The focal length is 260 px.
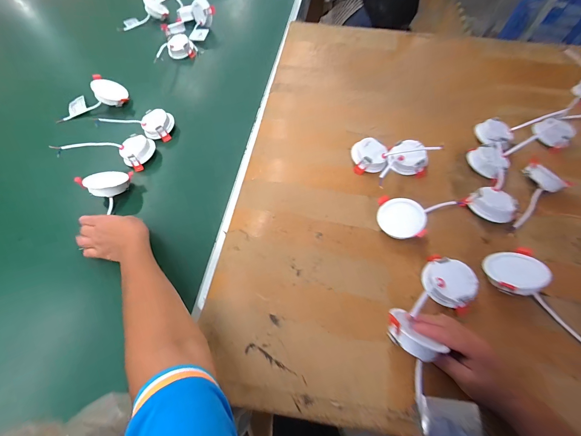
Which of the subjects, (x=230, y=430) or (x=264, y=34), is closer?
(x=230, y=430)

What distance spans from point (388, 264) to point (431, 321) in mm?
111

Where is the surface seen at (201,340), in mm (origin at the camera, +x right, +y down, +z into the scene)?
(-97, 135, 284)

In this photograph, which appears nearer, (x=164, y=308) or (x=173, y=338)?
(x=173, y=338)

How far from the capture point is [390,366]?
343mm

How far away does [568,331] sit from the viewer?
371mm

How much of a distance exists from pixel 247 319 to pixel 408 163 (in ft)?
1.30

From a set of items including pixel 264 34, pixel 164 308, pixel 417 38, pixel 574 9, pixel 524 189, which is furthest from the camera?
pixel 574 9

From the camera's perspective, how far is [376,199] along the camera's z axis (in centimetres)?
47.1

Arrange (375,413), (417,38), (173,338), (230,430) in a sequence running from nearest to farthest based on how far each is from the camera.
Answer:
(230,430)
(173,338)
(375,413)
(417,38)

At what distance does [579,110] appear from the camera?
61.5cm

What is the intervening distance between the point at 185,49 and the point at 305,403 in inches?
34.17

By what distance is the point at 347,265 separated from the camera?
419 millimetres

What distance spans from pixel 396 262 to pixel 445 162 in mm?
252

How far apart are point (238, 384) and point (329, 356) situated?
125mm

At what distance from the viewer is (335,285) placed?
40.5 cm

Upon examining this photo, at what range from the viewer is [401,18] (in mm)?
996

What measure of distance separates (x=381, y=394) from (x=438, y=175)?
0.40 m

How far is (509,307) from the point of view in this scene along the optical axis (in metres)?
0.40

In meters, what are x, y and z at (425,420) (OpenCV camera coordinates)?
(0.156, 0.234, 0.298)

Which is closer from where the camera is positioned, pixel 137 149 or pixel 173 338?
pixel 173 338

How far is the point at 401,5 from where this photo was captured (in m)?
0.95

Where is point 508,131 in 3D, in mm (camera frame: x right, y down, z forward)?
(441, -174, 525)
